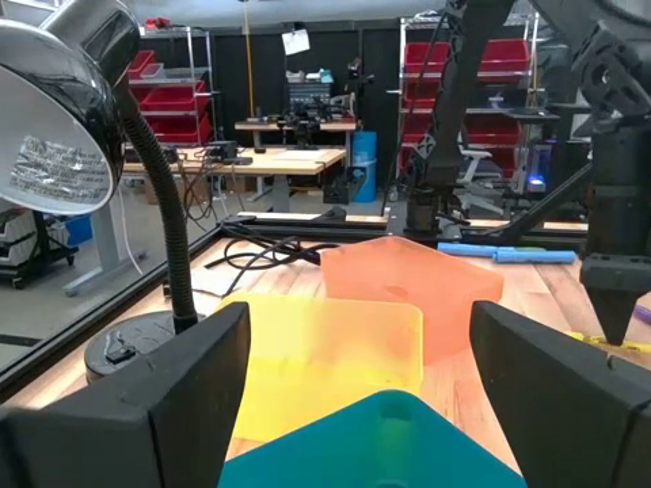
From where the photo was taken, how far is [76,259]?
10.576 feet

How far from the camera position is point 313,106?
15.035ft

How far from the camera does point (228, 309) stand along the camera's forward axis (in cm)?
10.0

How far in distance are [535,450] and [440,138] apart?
632 millimetres

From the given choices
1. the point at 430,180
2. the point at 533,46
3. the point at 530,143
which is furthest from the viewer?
the point at 533,46

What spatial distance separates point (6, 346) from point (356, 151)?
287.7 cm

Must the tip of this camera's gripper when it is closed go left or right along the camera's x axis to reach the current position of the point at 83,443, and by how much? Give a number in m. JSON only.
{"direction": "left", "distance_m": 0.034}

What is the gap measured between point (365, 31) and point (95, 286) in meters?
3.53

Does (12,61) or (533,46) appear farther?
(533,46)

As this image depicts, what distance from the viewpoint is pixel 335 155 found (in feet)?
7.80

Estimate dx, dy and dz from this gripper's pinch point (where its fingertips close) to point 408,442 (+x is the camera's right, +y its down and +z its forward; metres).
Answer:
(0.043, 0.107, 0.170)

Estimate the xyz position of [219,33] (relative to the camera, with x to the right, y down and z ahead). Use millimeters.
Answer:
(-1150, -2275, 4739)

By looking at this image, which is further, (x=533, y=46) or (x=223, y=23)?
(x=223, y=23)

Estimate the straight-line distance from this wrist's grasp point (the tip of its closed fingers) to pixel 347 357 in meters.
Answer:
0.33

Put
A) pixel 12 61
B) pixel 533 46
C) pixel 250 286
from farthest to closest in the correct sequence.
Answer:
pixel 533 46, pixel 250 286, pixel 12 61

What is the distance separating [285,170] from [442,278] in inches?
63.92

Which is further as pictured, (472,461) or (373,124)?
(373,124)

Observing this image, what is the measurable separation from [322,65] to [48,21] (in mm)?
4750

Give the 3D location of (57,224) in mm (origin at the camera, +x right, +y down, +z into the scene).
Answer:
(-1859, -136, 3026)

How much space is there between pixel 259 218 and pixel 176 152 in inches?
65.85

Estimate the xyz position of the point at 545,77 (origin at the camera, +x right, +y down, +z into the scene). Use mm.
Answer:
(2122, -1600, 4219)

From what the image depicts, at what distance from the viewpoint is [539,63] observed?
4.33m

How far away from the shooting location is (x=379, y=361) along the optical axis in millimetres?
421

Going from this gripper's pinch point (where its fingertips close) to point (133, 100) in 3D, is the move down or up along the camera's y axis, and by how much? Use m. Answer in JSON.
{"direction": "up", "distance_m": 0.134}

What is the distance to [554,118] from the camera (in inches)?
139.59

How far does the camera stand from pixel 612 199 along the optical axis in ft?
1.30

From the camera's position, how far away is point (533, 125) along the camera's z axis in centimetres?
373.1
